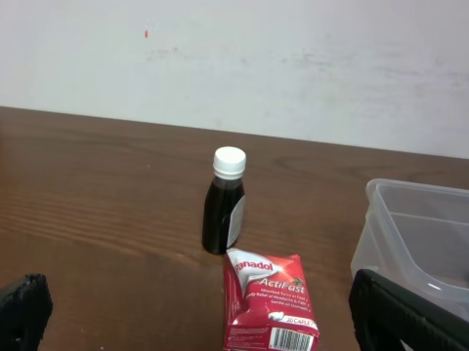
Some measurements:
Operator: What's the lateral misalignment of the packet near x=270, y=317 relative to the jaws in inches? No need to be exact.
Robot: right: 2
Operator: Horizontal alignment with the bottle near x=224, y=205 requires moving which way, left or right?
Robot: right
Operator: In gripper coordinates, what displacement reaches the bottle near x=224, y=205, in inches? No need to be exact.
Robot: right: 1, down: 4, forward: 8
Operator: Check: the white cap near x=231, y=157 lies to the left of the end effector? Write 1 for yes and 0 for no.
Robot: 0
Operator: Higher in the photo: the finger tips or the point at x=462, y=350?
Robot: the finger tips
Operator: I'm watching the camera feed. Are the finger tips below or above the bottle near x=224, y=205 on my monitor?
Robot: below
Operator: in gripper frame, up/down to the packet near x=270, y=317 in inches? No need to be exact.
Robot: down: 5
